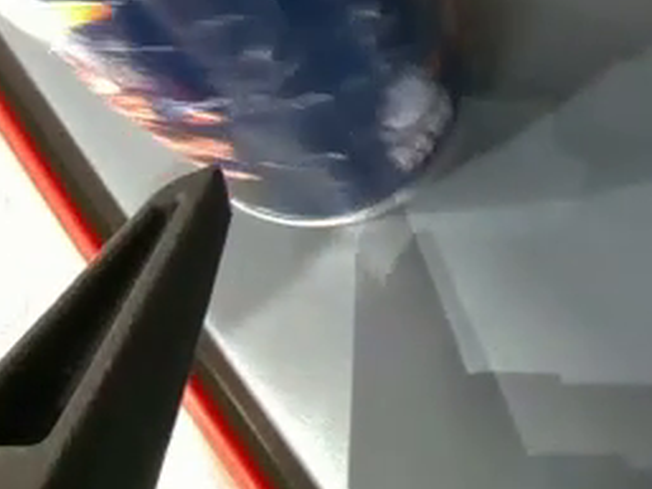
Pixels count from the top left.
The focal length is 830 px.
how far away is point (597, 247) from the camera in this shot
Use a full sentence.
Seen from the camera, point (597, 247) lies at a depth of 0.180 m.
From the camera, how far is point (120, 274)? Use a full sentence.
The camera is separated from point (120, 274) by 0.105 m.
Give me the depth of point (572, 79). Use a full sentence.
The camera sees point (572, 79) at a depth of 0.191 m.
